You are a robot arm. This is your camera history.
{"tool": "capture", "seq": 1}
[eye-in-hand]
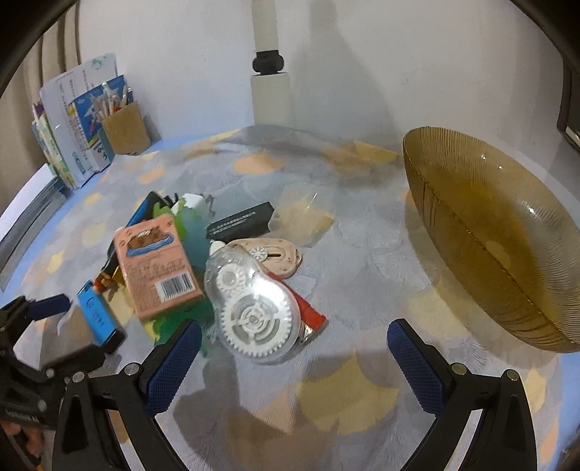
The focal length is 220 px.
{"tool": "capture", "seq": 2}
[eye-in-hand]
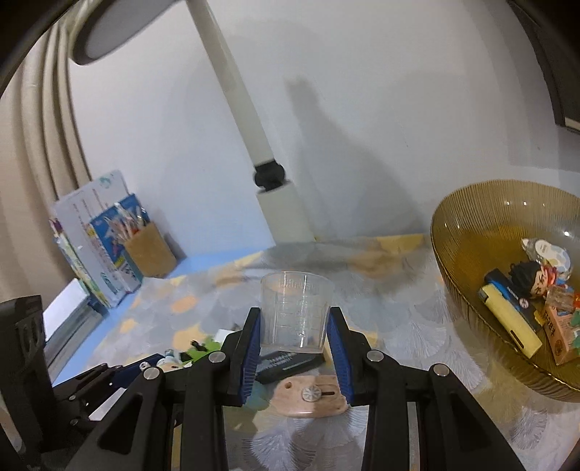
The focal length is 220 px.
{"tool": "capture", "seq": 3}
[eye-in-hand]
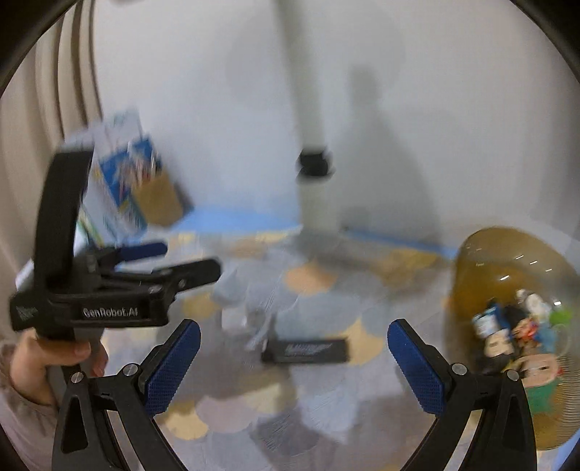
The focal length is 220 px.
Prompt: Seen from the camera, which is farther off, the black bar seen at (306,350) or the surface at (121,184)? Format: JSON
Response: {"value": "surface at (121,184)"}

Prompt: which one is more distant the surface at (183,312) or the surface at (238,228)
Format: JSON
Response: {"value": "surface at (238,228)"}

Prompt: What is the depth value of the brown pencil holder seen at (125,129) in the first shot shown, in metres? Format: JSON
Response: {"value_m": 0.304}

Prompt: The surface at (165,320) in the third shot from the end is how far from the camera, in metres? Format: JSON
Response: {"value_m": 0.109}

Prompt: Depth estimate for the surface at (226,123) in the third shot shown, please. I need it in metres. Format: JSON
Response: {"value_m": 0.274}

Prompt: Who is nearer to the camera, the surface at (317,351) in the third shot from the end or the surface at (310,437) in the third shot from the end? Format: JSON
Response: {"value": "surface at (310,437) in the third shot from the end"}

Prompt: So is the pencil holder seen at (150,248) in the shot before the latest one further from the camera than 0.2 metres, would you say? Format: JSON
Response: {"value": true}

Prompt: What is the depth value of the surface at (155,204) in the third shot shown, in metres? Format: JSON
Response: {"value_m": 0.391}

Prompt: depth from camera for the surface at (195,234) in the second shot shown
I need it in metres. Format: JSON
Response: {"value_m": 0.410}

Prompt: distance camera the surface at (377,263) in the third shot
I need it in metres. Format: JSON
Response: {"value_m": 0.263}

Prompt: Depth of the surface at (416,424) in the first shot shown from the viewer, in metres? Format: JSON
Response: {"value_m": 0.087}

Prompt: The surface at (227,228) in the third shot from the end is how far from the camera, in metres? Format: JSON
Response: {"value_m": 0.171}

